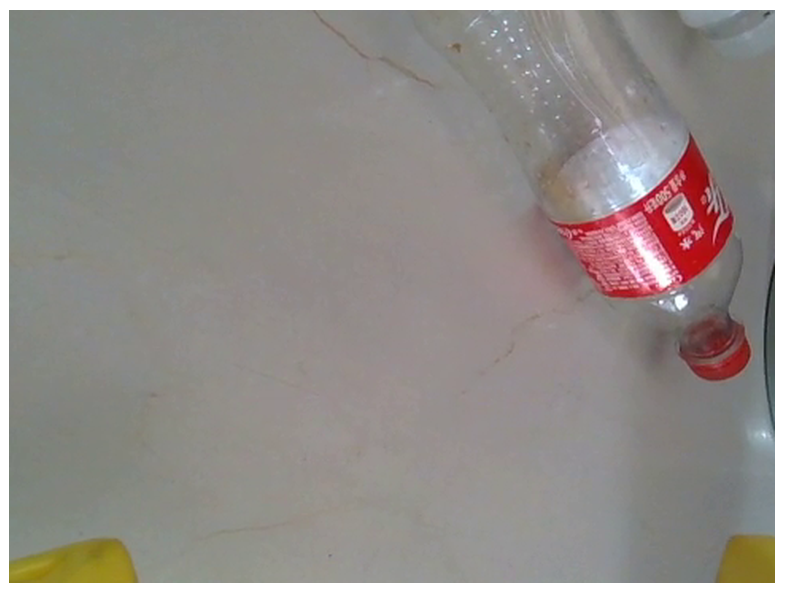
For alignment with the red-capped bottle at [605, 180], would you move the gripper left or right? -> Right
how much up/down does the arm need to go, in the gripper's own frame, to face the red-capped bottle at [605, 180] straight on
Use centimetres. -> Up 2.6 cm
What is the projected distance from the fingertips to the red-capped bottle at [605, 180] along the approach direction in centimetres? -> 15.9 cm
